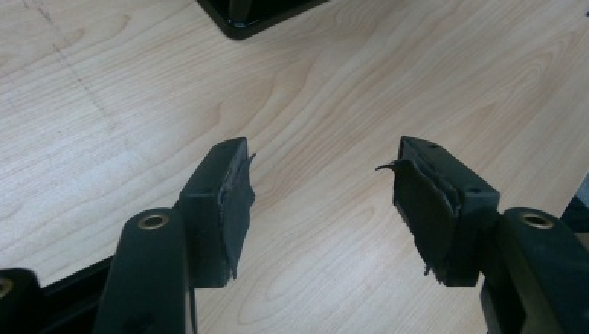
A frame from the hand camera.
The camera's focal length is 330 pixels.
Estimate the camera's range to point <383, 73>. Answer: 30.6 cm
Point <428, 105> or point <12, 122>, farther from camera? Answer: point <428, 105>
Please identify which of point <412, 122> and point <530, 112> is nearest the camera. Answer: point <412, 122>
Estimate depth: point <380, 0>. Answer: 34.1 cm
